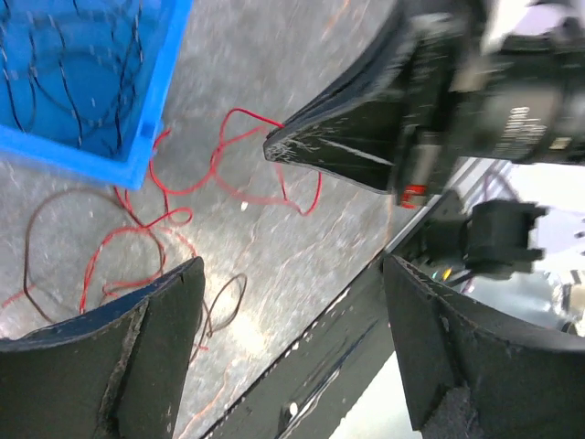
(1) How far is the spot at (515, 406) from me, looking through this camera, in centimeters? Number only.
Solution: 6.1
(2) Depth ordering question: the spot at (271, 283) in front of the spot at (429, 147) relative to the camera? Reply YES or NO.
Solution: NO
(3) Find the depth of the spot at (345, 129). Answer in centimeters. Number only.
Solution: 18.8
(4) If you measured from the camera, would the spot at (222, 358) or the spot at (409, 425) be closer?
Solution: spot at (222, 358)
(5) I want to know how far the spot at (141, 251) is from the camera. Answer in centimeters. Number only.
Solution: 30.8
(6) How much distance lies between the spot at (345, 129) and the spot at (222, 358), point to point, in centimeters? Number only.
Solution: 25.5
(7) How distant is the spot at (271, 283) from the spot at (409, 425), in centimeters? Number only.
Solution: 28.6
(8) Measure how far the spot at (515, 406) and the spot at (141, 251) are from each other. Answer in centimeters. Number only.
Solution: 30.1
